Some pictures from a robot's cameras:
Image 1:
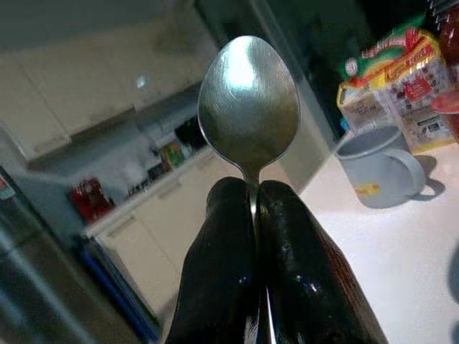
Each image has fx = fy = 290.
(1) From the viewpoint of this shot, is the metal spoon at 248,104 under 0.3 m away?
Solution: yes
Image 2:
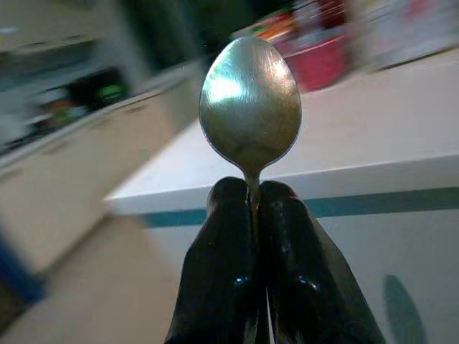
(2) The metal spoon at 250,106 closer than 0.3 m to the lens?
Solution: yes
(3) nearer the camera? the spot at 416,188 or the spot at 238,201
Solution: The spot at 238,201, I think.
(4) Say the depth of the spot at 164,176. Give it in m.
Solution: That's 0.420 m.
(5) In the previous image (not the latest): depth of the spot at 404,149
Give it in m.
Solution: It's about 0.335 m away.
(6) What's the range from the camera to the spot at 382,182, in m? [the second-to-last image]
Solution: 0.326 m or so.
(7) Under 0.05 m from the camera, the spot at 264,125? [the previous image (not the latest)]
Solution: no
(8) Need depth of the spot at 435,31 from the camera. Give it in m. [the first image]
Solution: It's roughly 0.383 m from the lens.
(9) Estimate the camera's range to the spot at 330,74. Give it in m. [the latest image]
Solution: Approximately 0.501 m.
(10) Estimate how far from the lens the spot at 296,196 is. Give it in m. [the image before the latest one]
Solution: The depth is 0.088 m.
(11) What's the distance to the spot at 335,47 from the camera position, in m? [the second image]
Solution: Estimated at 0.481 m.
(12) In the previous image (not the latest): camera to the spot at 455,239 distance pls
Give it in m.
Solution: It's roughly 0.254 m from the lens.
